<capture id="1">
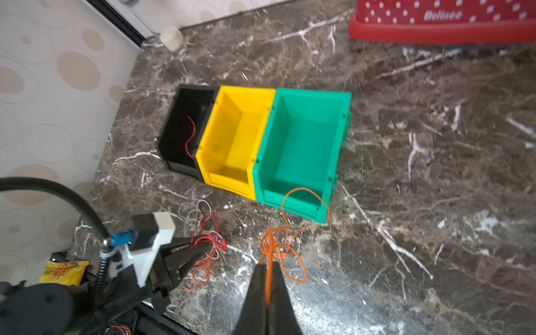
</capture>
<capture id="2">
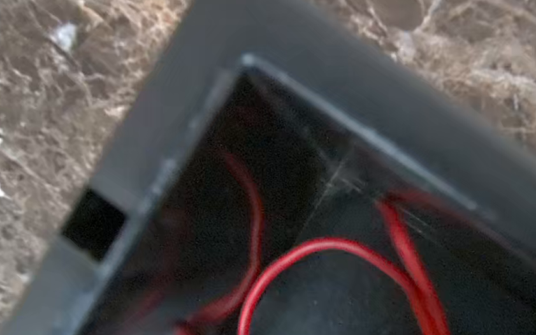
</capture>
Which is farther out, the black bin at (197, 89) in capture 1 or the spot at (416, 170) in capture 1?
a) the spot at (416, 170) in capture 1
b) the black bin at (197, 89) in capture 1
b) the black bin at (197, 89) in capture 1

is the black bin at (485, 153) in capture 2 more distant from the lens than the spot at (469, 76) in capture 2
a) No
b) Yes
a) No

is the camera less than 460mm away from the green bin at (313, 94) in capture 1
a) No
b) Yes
b) Yes

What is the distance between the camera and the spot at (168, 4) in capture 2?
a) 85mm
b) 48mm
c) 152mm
c) 152mm

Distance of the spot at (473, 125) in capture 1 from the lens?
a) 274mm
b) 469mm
a) 274mm

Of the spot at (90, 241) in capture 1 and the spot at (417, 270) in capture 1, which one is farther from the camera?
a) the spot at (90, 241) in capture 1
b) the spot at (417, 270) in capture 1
a) the spot at (90, 241) in capture 1

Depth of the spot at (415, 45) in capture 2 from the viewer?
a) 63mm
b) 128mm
b) 128mm

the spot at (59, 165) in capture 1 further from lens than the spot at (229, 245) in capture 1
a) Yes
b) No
a) Yes

